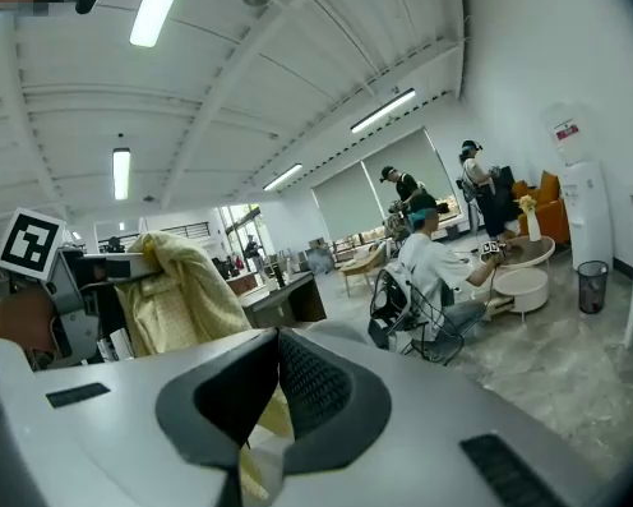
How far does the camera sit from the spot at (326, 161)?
Looks like 4.53 meters.
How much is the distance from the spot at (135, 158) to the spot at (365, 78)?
About 3.38 meters apart.
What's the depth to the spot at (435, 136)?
It's about 3.36 meters away.
